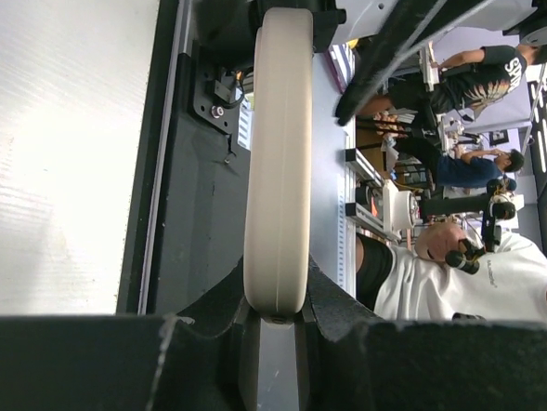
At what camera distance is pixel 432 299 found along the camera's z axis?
1.070m

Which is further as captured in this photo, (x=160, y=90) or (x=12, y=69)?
(x=160, y=90)

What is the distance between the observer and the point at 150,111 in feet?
1.105

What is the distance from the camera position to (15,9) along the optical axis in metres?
0.240

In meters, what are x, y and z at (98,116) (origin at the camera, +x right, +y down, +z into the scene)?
(-0.137, -0.069, 0.288)

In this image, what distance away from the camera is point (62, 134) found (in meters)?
0.261

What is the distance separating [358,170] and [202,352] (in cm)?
86.4

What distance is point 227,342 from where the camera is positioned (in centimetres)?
5.2

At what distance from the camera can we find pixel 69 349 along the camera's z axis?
0.032 metres

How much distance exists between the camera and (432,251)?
3.610ft

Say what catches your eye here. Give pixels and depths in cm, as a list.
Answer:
- phone case [279,157]: 7.9 cm

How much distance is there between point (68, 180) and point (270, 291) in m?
0.240

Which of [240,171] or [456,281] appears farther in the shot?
[456,281]

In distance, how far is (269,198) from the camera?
76 mm

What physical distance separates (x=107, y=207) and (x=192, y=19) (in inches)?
8.90

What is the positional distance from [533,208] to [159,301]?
520.6cm

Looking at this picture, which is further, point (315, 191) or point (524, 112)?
point (524, 112)

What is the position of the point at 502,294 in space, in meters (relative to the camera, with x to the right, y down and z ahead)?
(0.665, 0.257, 1.027)
